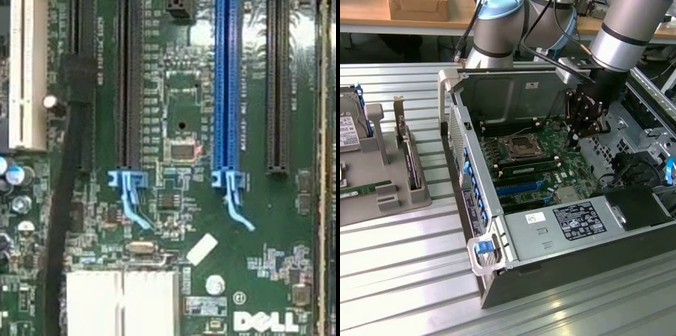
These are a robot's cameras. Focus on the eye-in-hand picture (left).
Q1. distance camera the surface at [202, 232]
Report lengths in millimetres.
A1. Approximately 247 mm.

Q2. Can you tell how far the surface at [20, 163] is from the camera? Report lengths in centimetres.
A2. Looks like 26.8 cm.

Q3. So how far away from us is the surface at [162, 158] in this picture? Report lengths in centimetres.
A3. About 25.4 cm.

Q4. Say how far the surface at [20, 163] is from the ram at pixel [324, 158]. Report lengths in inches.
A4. roughly 5.0 in

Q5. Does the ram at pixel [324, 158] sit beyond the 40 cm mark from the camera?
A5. no

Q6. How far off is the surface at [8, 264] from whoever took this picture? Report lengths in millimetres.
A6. Somewhere near 267 mm.

